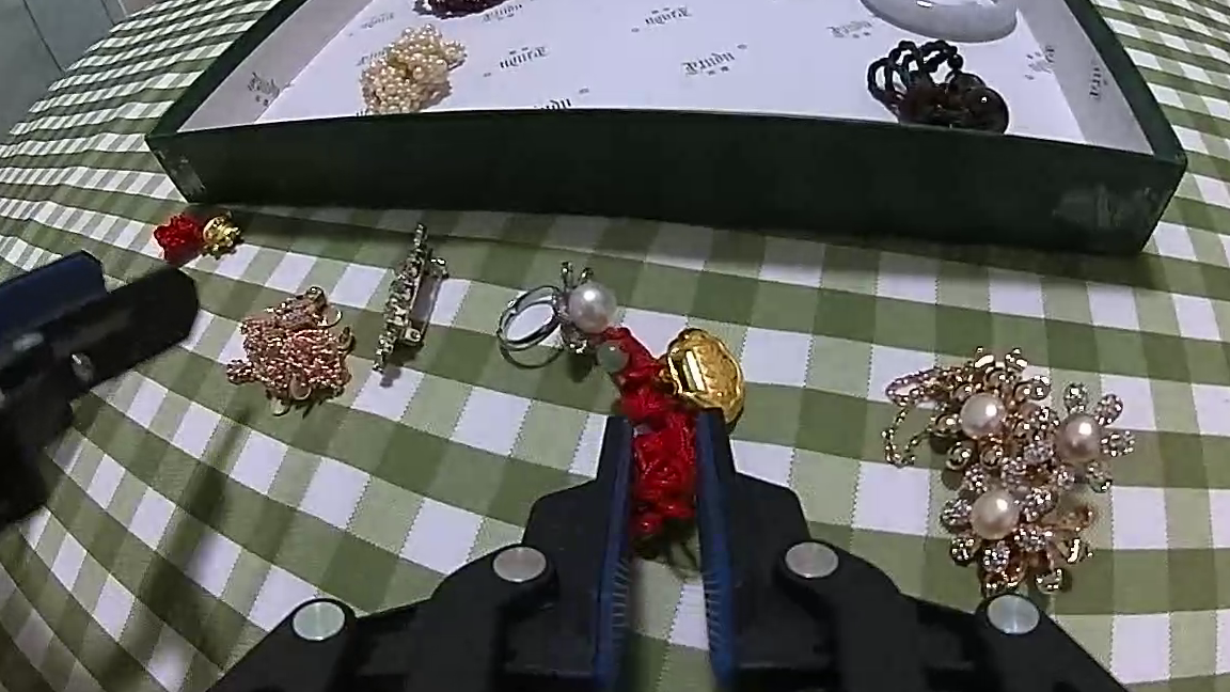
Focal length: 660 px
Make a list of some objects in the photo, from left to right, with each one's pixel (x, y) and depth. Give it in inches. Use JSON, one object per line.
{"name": "rose gold brooch", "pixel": [297, 349], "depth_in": 5.9}
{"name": "pearl flower brooch", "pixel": [410, 75], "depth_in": 8.6}
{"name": "pearl flower brooch", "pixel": [1019, 513], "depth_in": 4.0}

